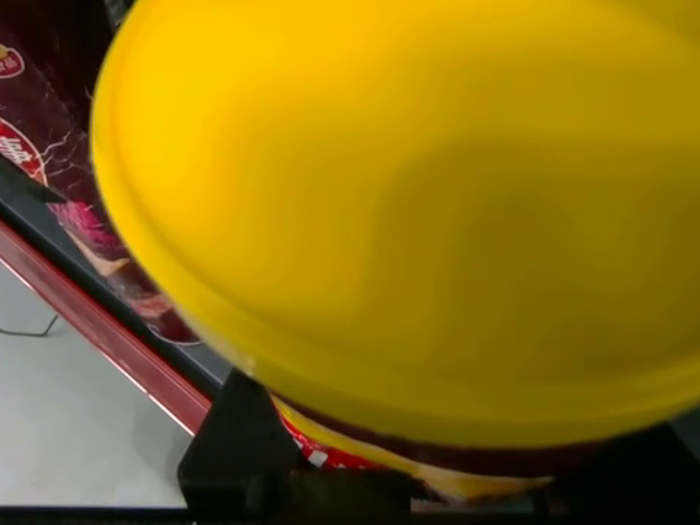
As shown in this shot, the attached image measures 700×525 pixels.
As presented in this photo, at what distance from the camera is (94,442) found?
1167mm

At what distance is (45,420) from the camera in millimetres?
1201

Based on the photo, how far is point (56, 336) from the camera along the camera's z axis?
1.285 meters

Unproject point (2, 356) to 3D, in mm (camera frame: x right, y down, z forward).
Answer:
(-886, 241, 1274)

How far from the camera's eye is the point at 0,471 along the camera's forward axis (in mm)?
1164

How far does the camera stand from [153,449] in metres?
1.144

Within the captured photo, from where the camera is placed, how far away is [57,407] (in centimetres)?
120.8

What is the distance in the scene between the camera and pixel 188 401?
10.78 inches

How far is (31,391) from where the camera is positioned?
4.040 feet

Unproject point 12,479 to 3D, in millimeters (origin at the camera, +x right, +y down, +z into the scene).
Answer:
(-780, 503, 1156)

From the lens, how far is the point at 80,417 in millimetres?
1191

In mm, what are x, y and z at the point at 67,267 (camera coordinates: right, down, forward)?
(-185, 3, 325)
